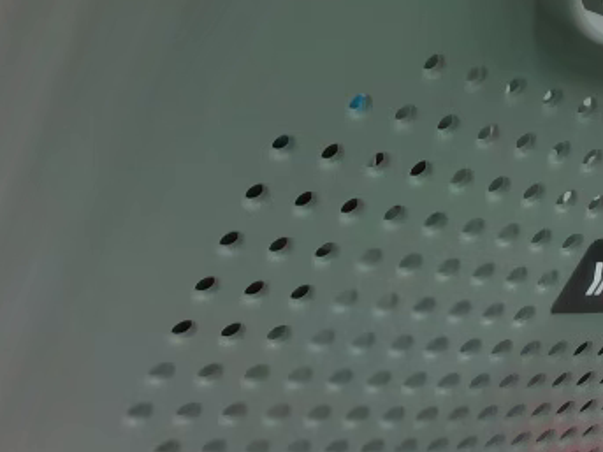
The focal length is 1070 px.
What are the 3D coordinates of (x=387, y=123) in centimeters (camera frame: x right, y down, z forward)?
(1.5, -1.7, 18.1)

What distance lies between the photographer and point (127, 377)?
0.636 feet

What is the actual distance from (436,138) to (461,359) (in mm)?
67

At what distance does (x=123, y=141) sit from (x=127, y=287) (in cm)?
2.9

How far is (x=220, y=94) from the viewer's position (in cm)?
16.2

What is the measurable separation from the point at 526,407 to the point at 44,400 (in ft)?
0.410

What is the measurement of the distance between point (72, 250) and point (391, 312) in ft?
0.227

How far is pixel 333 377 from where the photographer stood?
219mm

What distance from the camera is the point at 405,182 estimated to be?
19.2 cm

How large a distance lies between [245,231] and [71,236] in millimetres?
29

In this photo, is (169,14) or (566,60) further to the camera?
(566,60)

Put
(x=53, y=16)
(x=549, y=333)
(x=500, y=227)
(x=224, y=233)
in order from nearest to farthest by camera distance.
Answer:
(x=53, y=16), (x=224, y=233), (x=500, y=227), (x=549, y=333)

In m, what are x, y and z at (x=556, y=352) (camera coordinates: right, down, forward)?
(0.061, 0.031, 0.254)

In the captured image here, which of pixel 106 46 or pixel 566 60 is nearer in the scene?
pixel 106 46

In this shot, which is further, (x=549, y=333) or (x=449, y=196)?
(x=549, y=333)

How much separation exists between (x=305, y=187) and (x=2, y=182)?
0.158ft

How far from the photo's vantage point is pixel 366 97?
6.87 inches

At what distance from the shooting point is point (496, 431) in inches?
10.42

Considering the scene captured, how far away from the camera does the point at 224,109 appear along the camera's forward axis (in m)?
0.165

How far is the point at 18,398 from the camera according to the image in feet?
0.618

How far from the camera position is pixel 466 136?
19.1cm

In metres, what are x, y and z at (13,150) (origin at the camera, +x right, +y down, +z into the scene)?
(-0.042, -0.011, 0.162)

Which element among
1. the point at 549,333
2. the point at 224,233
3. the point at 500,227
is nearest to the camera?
the point at 224,233
